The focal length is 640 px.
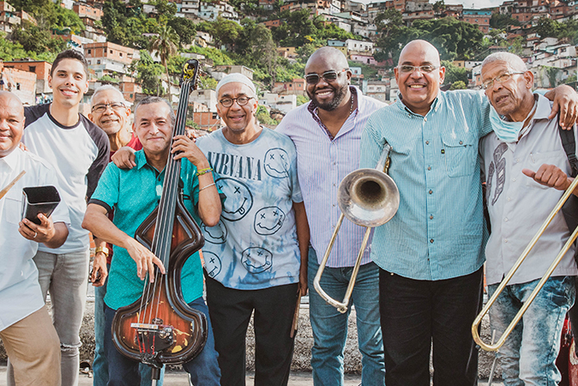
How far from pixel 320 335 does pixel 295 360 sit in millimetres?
2862

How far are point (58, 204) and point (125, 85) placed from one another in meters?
71.5

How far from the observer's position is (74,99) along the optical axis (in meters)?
4.41

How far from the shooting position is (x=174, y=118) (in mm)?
4005

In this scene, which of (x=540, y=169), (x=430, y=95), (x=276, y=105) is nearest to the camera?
(x=540, y=169)

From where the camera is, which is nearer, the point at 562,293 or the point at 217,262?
the point at 562,293

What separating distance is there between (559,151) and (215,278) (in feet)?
6.68

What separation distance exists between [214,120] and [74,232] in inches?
2439

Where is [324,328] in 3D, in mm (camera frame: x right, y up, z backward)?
(215, -818, -3876)

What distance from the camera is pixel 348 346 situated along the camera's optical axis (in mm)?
6565

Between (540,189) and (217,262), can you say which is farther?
(217,262)

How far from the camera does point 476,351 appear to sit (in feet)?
11.4

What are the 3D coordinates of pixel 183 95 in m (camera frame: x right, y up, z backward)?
(-0.61, 0.56, -3.72)

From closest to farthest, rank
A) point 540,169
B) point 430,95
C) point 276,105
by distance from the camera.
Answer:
point 540,169
point 430,95
point 276,105

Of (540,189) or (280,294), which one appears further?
(280,294)

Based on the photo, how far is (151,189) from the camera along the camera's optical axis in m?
3.80

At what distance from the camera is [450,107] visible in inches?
143

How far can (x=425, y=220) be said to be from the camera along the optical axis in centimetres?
348

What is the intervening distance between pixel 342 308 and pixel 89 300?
4654 millimetres

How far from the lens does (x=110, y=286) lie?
3.78 m

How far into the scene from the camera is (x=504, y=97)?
332 cm

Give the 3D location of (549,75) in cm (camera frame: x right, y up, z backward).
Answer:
(3090, 1387, -7676)

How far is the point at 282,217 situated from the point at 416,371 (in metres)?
1.19
